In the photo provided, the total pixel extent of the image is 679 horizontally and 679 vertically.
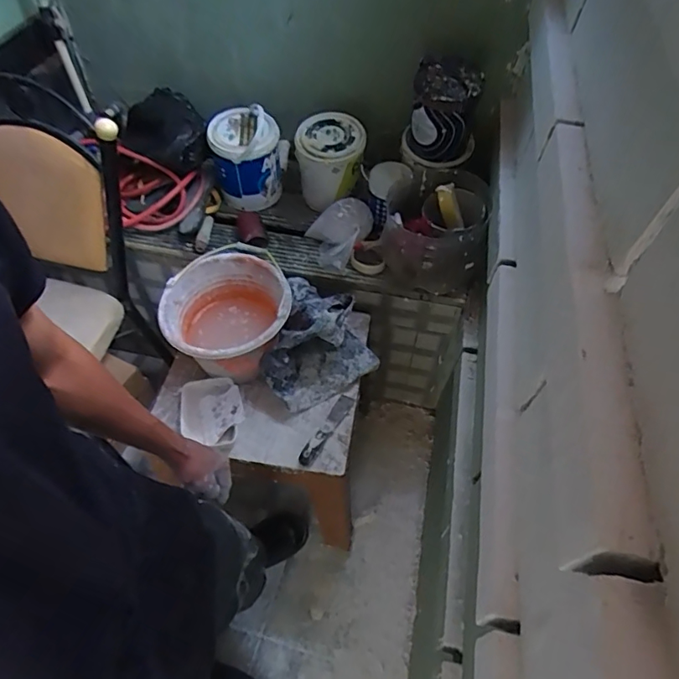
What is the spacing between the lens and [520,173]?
110.9 centimetres

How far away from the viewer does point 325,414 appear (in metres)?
1.119

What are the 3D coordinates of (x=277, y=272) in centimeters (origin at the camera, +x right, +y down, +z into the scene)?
(-13.4, -14.5, 111.0)

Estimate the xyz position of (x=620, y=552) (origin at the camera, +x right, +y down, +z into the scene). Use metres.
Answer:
(0.209, 0.158, 0.378)

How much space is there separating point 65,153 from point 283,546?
1.060 metres

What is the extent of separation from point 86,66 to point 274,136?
0.566m

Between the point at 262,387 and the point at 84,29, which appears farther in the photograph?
the point at 84,29

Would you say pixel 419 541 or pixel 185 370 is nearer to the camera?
pixel 185 370

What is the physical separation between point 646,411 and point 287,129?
125.3 centimetres

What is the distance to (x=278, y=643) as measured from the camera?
1.255 metres

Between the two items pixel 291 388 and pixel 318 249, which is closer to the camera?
pixel 291 388

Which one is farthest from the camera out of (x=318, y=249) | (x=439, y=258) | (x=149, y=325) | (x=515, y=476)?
(x=149, y=325)

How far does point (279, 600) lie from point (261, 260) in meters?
0.866

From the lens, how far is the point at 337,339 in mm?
1100

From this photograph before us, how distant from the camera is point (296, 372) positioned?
3.773ft

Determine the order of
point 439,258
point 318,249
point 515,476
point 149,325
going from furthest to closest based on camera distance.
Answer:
point 149,325 > point 318,249 > point 439,258 > point 515,476

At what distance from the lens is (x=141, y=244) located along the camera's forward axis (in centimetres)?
129.5

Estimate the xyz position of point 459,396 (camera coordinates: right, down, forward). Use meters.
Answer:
(0.248, 0.117, 1.052)

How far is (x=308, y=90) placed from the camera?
4.527ft

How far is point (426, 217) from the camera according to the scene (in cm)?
111.9

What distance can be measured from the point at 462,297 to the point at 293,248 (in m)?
0.438

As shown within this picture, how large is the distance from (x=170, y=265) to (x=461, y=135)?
767 mm

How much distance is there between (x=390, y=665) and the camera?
4.038 ft
